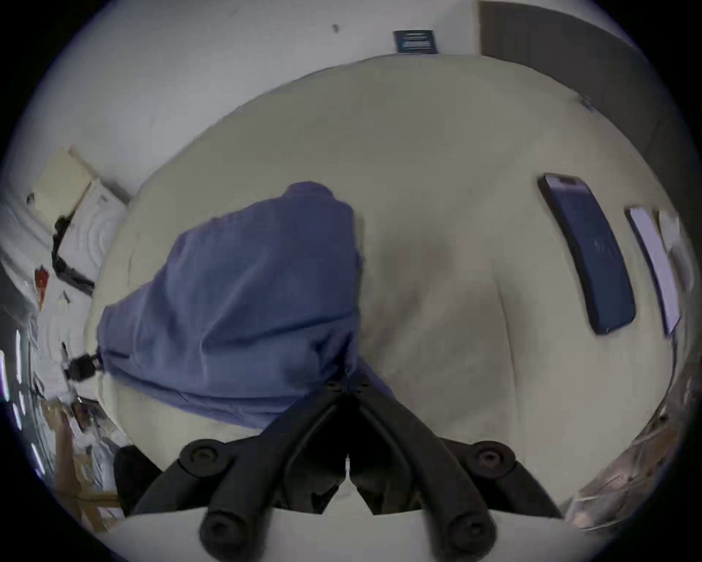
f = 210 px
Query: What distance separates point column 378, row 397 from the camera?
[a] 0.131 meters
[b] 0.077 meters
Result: b
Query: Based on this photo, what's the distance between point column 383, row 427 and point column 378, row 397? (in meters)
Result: 0.016 meters
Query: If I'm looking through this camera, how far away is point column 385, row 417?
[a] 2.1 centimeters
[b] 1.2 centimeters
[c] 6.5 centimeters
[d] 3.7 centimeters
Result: c
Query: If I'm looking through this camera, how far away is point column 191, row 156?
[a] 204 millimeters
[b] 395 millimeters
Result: b
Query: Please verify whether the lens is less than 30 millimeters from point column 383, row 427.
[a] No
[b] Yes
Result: a
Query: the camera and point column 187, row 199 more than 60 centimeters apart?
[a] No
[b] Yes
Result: a
